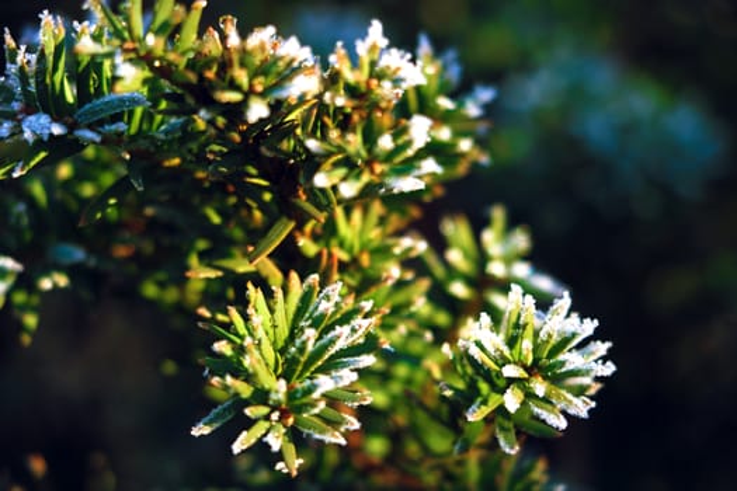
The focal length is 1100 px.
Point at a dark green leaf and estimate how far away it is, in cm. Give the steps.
Location: (110, 107)
Edges: (75, 117), (145, 97)
Size in the image = √((145 − 75)² + (117 − 97)²) = 73 px
True size ≈ 1.7 cm
Distance = focal length × true size ÷ size in the image = 1100 × 1.7 ÷ 73 = 25.6 cm
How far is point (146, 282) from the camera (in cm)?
33.1
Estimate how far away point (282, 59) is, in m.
0.25
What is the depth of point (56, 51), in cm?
26.2
